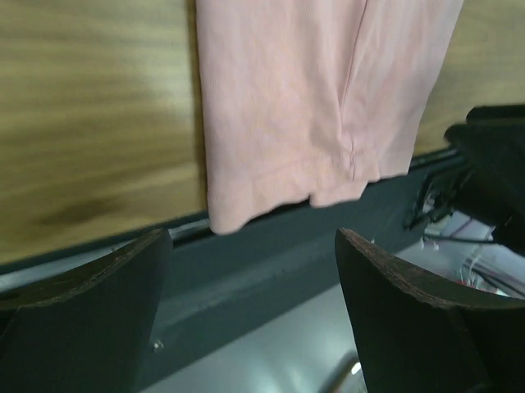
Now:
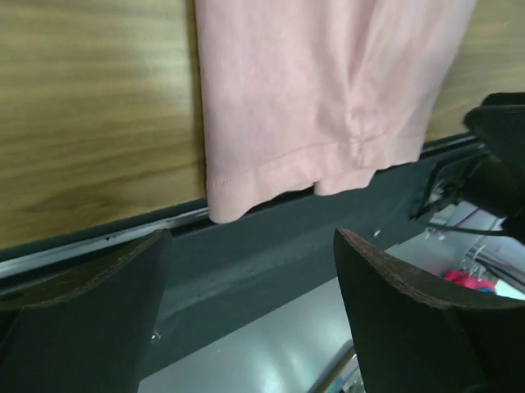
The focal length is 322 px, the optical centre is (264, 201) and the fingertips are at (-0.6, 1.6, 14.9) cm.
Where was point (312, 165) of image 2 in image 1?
[306, 178]
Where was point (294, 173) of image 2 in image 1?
[290, 185]
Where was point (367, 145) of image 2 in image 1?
[357, 158]
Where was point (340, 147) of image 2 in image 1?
[333, 161]
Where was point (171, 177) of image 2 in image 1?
[173, 189]
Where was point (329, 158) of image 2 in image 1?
[322, 171]
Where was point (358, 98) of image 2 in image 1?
[347, 115]
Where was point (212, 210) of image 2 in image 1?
[213, 220]
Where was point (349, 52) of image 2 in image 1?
[338, 74]
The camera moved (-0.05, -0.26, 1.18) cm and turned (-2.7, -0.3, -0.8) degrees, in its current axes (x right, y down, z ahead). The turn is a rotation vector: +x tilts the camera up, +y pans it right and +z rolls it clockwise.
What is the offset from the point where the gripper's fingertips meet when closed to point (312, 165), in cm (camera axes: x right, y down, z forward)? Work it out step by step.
Match in image 1: (306, 178)
Lens distortion: small
Without the rotation = (306, 178) rotated by (2.7, 0.3, 0.8) degrees = (308, 163)
Parallax in x = 308 - 312 = -4 px, too small to triangulate
Estimated depth: about 21.1 cm
Right of the camera = (x - centre x) * depth / focal length = (312 - 264) * 21.1 / 322 = 3.1 cm
Down from the camera = (y - centre y) * depth / focal length = (165 - 201) * 21.1 / 322 = -2.4 cm
Offset = (right, down, depth) - fingertips = (3.1, -2.4, 21.1) - (-0.6, 1.6, 14.9) = (3.7, -4.0, 6.2) cm
Between the fingers? no
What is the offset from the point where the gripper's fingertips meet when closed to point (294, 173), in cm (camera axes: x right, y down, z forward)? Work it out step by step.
Match in image 1: (290, 185)
Lens distortion: small
Without the rotation = (290, 185) rotated by (2.7, 0.3, 0.8) degrees = (292, 170)
Parallax in y = 170 - 173 = -3 px, too small to triangulate
Estimated depth: about 20.6 cm
Right of the camera = (x - centre x) * depth / focal length = (294 - 264) * 20.6 / 322 = 1.9 cm
Down from the camera = (y - centre y) * depth / focal length = (173 - 201) * 20.6 / 322 = -1.8 cm
Offset = (right, down, depth) - fingertips = (1.9, -1.8, 20.6) - (-0.6, 1.6, 14.9) = (2.5, -3.4, 5.7) cm
Between the fingers? no
